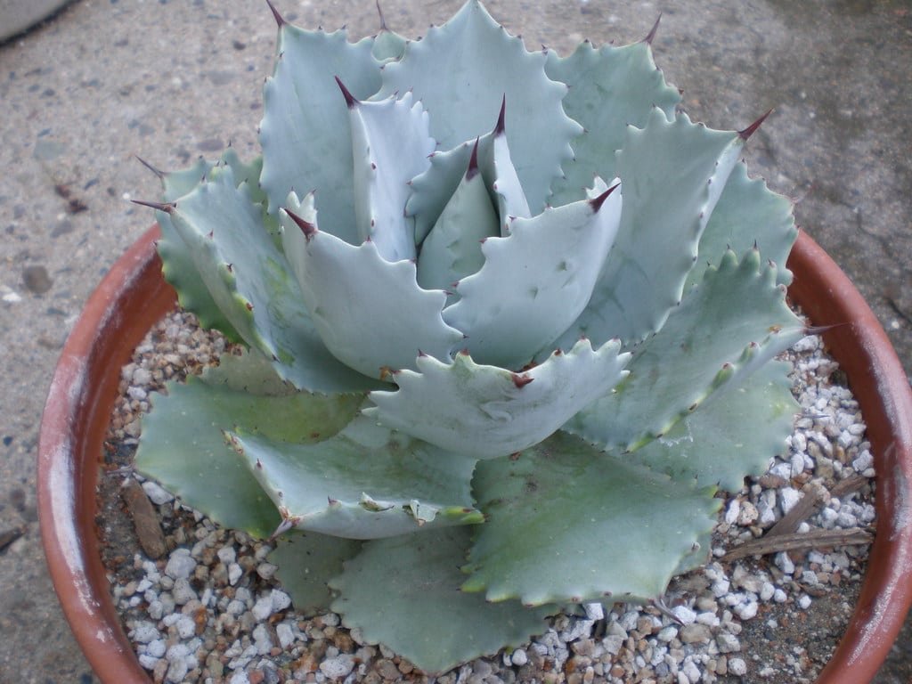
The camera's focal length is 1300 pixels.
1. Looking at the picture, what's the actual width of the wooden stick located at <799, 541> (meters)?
Width-wise, the wooden stick located at <799, 541> comes in at 0.006 meters.
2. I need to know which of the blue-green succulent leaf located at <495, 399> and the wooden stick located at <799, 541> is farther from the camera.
Checking the blue-green succulent leaf located at <495, 399> against the wooden stick located at <799, 541>, the farther from the camera turns out to be the wooden stick.
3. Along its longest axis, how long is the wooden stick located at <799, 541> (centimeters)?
At its longest, the wooden stick located at <799, 541> measures roughly 5.7 centimeters.
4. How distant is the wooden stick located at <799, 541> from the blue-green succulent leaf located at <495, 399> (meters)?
The blue-green succulent leaf located at <495, 399> and the wooden stick located at <799, 541> sit about 0.189 meters from each other.
